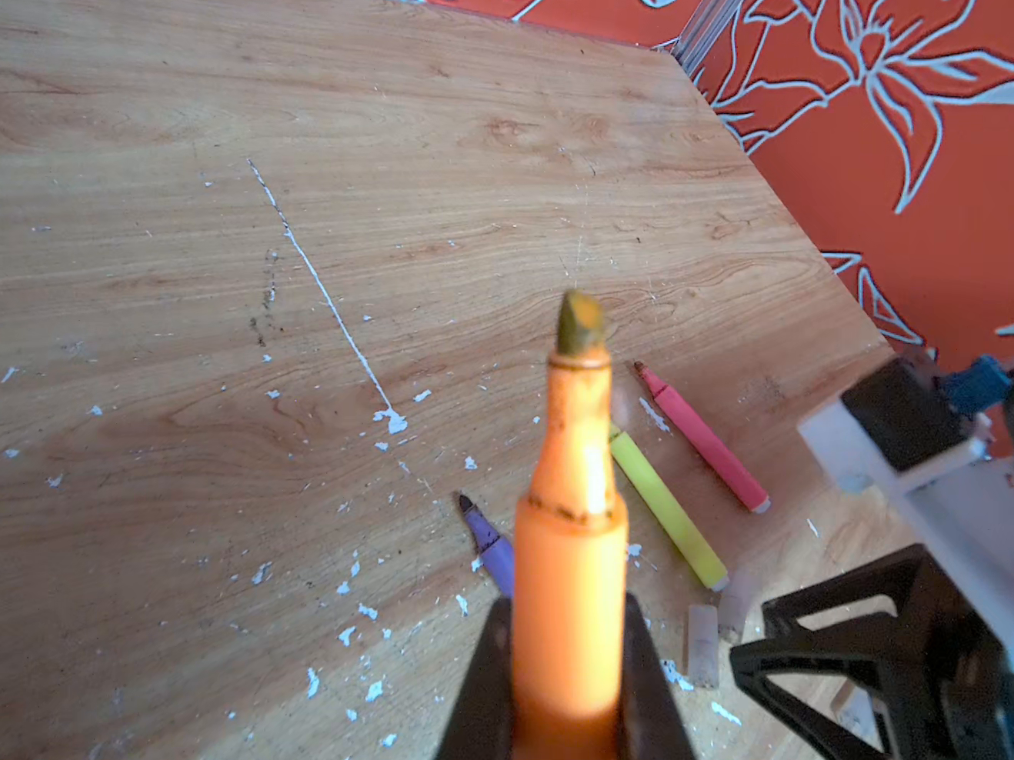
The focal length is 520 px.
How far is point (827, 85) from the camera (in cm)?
64.9
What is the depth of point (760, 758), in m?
0.264
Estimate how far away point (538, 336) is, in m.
0.342
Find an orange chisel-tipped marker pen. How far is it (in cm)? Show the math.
Location: (573, 511)
Opposite edges: (514, 548), (625, 551)
Size in the image = √((625 - 514)² + (551 - 548)²) = 111 px
Physical size ≈ 1.4 cm
Distance = focal length × physical size / size in the image = 520 × 1.4 / 111 = 6.6 cm
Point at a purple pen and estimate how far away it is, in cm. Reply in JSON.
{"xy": [496, 553], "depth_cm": 24.5}
